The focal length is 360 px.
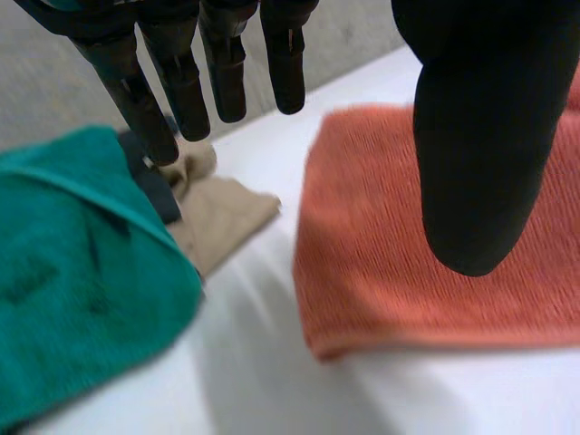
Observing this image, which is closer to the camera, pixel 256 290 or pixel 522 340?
pixel 522 340

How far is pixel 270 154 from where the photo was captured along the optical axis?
0.47 meters

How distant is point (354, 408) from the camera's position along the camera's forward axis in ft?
0.55

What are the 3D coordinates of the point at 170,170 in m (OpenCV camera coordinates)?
(-0.130, -0.054, 0.384)

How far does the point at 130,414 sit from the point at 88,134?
0.26 meters

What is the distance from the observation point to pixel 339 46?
702mm

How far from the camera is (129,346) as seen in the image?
8.53 inches

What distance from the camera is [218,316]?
9.49 inches

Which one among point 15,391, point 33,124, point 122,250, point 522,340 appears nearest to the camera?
point 522,340

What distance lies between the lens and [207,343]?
22.4cm

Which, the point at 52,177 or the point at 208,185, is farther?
the point at 208,185

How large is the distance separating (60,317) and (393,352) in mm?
193

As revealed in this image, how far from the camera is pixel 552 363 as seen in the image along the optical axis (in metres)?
0.16

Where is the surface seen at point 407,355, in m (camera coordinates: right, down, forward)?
(0.059, 0.068, 0.179)

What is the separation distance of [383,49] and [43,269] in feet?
2.42

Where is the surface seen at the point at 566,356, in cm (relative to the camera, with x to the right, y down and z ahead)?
(12.4, 6.1, 15.9)

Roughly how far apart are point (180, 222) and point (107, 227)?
0.246 ft

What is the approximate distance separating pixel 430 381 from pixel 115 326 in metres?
0.18

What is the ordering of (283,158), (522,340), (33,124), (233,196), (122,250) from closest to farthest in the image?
1. (522,340)
2. (122,250)
3. (233,196)
4. (283,158)
5. (33,124)

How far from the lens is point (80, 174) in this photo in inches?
11.32

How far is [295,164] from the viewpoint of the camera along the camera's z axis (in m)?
0.41

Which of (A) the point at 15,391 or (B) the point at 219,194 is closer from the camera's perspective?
(A) the point at 15,391

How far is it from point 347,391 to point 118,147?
0.28 metres
